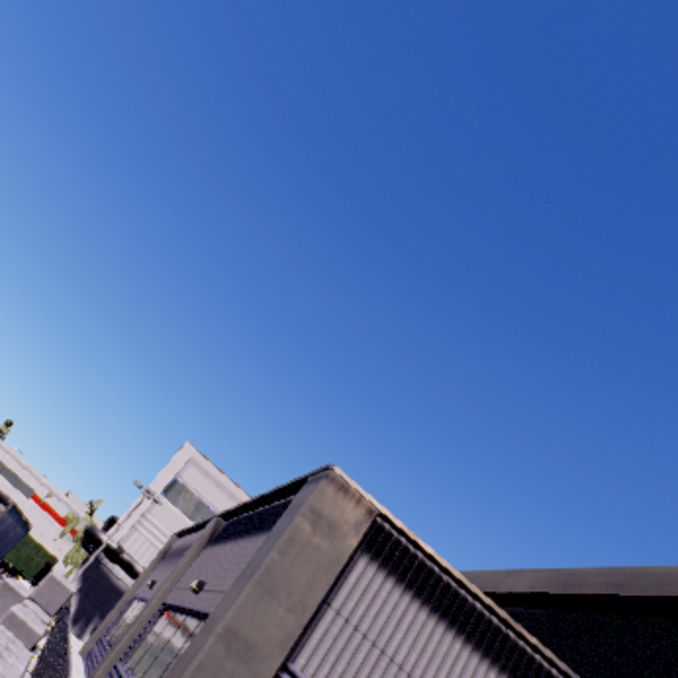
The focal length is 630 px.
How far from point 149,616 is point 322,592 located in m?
8.16

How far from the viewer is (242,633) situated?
8.29 meters

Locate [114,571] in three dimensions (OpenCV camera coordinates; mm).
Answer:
(-15332, 15664, 41161)

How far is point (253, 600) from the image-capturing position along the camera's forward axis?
849 centimetres

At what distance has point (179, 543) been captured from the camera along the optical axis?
21.9 m

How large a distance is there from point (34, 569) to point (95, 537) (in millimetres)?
6426

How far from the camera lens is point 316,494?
30.7 ft

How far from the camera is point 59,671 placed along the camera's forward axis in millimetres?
6487

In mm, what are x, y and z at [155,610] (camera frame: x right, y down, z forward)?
(-4565, 6642, 15081)

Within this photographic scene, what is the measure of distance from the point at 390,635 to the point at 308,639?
126cm

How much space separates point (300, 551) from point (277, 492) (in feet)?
10.2

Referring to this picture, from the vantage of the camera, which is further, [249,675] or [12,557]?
[12,557]

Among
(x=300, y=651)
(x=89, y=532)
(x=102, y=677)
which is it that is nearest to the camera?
(x=300, y=651)

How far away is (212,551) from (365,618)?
20.9 feet

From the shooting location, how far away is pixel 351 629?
358 inches

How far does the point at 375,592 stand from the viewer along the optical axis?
371 inches

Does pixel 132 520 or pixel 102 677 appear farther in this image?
pixel 132 520

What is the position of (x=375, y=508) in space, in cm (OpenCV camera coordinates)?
(47, 255, 964)

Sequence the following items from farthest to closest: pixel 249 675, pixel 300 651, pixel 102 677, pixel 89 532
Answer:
pixel 89 532 > pixel 102 677 > pixel 300 651 > pixel 249 675

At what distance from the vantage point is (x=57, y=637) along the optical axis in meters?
11.4

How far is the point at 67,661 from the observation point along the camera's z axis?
21.5 feet

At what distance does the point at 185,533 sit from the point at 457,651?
46.8 feet

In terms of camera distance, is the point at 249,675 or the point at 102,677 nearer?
the point at 249,675
